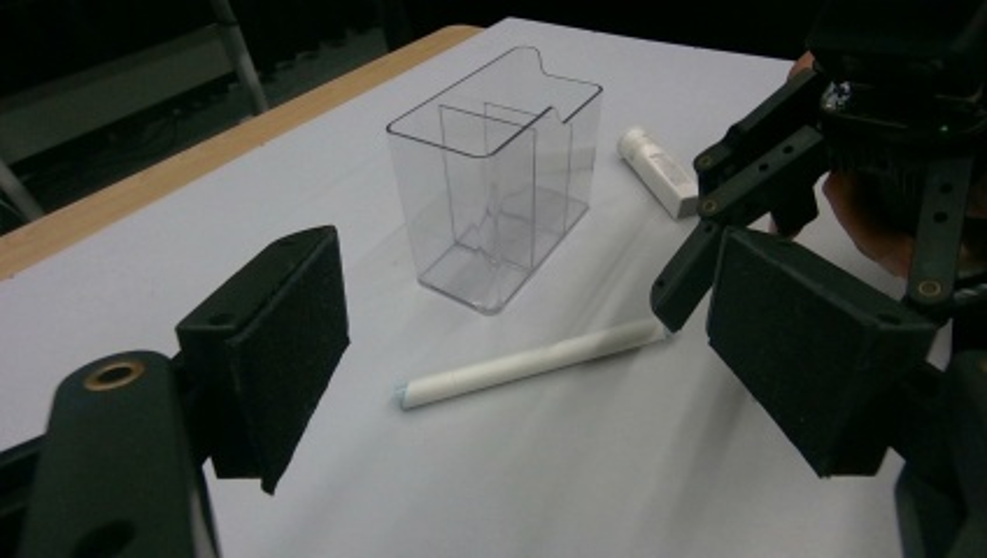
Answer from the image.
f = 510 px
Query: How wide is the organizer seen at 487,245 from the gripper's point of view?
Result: 14.7 cm
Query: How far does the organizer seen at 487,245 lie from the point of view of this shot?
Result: 25.6 cm
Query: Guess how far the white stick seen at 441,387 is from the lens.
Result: 24.6 cm
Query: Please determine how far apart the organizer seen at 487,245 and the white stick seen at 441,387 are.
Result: 7.4 cm
